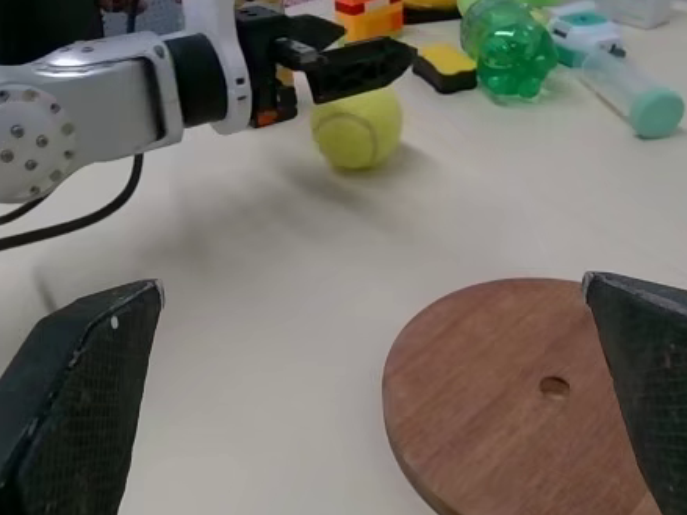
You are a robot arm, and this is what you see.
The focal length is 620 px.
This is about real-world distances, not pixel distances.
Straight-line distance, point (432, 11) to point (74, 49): 0.483 metres.
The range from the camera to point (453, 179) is 0.413 metres.
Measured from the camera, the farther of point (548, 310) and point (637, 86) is point (637, 86).
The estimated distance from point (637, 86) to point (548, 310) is 0.242 metres.
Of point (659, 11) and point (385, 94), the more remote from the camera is point (659, 11).
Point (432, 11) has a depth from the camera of 0.679 metres.
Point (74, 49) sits 0.289 metres from the camera.
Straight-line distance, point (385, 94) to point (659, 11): 0.361 metres.
